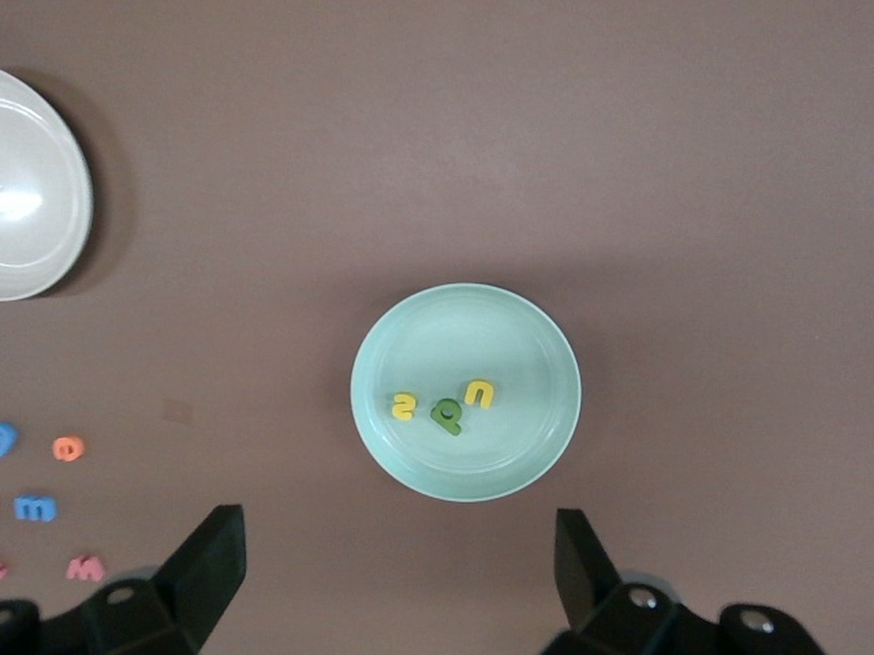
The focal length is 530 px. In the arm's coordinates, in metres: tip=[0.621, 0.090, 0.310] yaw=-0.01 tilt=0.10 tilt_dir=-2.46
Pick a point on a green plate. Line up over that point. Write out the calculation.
Green plate: pixel (454, 335)
Going straight down, the gripper lands at: (453, 333)
Gap right in the picture: about 0.001 m
Gap up in the picture: about -0.001 m
Picture right, in the arm's axes = (cos(yaw), sin(yaw)) = (cos(-0.01), sin(-0.01)) = (1.000, -0.010)
Picture up, in the arm's axes = (-sin(yaw), cos(yaw)) = (0.010, 1.000)
Move = gap right * picture right + gap up * picture up = 0.001 * (1.000, -0.010) + (-0.001) * (0.010, 1.000) = (0.001, -0.001) m
New position = tip + move = (0.621, 0.090) + (0.001, -0.001) = (0.622, 0.089) m
Length of the move = sqrt(0.001^2 + (-0.001)^2) = 0.001 m
Lined up before the move (within 0.02 m)? 0.001 < 0.02, so yes
